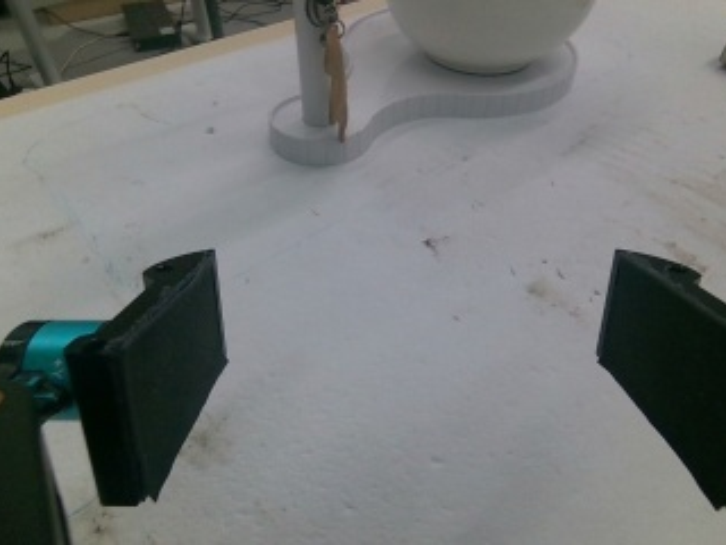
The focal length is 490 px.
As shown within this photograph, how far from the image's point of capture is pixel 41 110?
0.300m

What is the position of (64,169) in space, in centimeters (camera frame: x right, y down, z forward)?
(-15.8, -5.5, 25.9)

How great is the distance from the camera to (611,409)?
16.7 centimetres

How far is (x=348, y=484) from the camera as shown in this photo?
0.148 metres

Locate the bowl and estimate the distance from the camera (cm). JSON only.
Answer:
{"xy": [488, 28], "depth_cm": 27.9}

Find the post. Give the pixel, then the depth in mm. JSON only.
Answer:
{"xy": [311, 62], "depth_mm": 246}

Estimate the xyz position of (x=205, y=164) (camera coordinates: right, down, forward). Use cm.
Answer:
(-8.5, -5.8, 26.4)

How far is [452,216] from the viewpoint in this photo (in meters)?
0.239

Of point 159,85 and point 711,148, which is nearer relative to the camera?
point 711,148

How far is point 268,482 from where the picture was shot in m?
0.148

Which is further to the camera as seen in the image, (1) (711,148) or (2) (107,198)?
(1) (711,148)

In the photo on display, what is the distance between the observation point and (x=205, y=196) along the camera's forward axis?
0.245 metres

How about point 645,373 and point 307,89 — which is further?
point 307,89

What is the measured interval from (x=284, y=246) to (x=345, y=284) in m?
0.036

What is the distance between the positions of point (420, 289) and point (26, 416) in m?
0.159

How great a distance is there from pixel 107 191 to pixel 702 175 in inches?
12.52

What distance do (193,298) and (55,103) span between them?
29.5 cm

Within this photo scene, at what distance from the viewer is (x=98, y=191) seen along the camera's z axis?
0.246m

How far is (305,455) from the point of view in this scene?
154 mm
